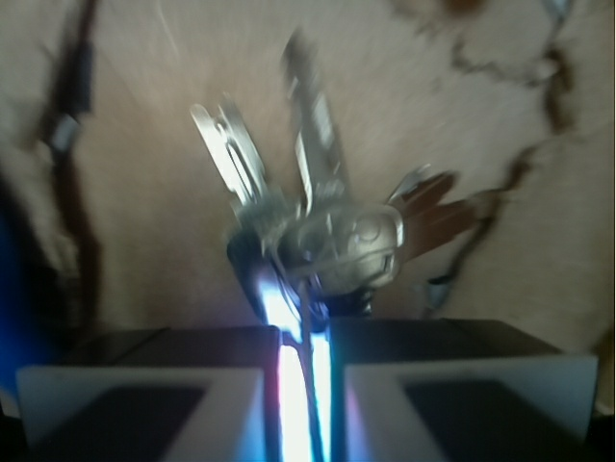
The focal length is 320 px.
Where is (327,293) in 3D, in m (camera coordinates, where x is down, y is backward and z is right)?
(0.014, -0.075, 0.008)

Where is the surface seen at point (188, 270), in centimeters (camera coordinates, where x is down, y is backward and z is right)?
(0.9, -7.7, -2.6)

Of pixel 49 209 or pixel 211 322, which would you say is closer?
pixel 49 209

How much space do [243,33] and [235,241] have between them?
4.5cm

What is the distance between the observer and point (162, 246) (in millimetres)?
75

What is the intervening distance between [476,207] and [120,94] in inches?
3.39

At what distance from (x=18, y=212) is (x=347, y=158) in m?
0.071

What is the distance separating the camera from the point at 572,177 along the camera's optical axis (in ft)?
0.248

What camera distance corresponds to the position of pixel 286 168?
0.237 feet

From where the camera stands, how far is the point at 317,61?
2.63 inches

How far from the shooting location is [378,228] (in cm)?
7.3

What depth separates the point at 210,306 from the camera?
0.080 meters

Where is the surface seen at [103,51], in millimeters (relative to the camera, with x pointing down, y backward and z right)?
(-38, -61, -39)

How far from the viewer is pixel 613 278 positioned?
0.084m

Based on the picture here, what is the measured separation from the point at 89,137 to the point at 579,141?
0.380 ft

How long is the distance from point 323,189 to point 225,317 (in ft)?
0.134

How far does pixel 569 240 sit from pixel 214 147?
0.095 m

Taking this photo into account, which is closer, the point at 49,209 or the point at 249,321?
the point at 49,209

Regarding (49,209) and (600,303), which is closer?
(49,209)

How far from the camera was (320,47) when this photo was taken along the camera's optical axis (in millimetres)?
66

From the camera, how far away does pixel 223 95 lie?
0.067 m
